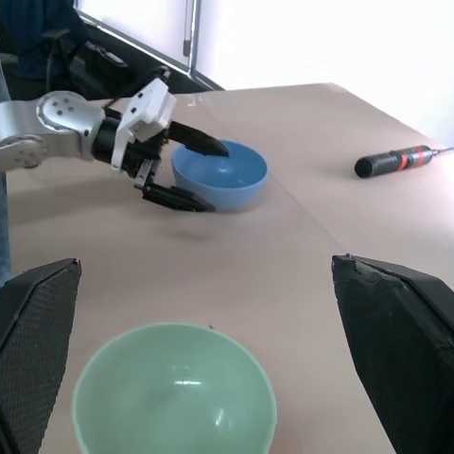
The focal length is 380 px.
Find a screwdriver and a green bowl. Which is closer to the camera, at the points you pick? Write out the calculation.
Screwdriver: pixel (408, 158), depth: about 58.9 cm
Green bowl: pixel (170, 388), depth: about 30.3 cm
Comparison: 30.3 < 58.9
Closer to the camera: green bowl
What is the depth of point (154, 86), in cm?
37.9
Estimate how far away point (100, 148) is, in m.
0.400
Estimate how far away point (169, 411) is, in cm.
29.2
